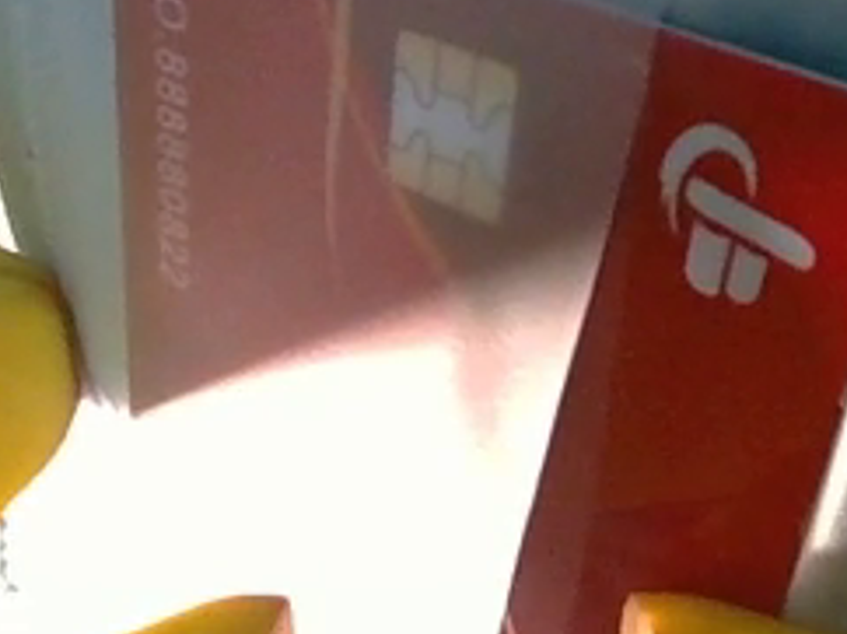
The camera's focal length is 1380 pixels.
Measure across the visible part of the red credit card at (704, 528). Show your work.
True size ≈ 1.7 cm
Opposite edges: (540, 485), (797, 553)
Size in the image = √((797 - 540)² + (553 - 485)²) = 266 px
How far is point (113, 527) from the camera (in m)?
0.13
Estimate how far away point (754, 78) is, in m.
0.07
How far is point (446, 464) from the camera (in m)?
0.10
